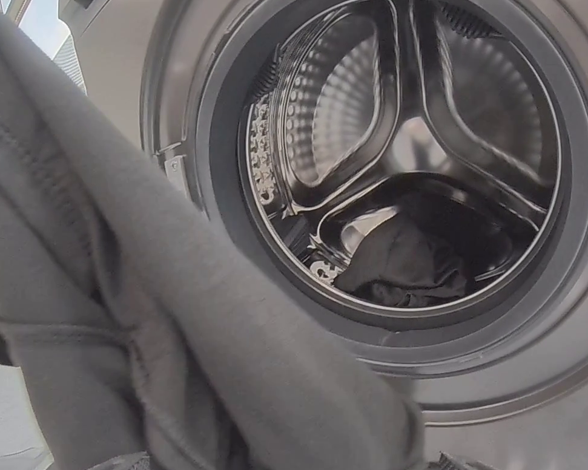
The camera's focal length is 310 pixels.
Estimate how far from the lens the spot at pixel <565, 221> is. Answer in mm.
=> 166 mm.
What's the camera depth reading for the spot at pixel <384, 274> (mm)?
=> 378 mm.
Work out which of the spot at pixel <418, 392> and the spot at pixel <519, 206> is closer to the camera.
=> The spot at pixel <418, 392>.
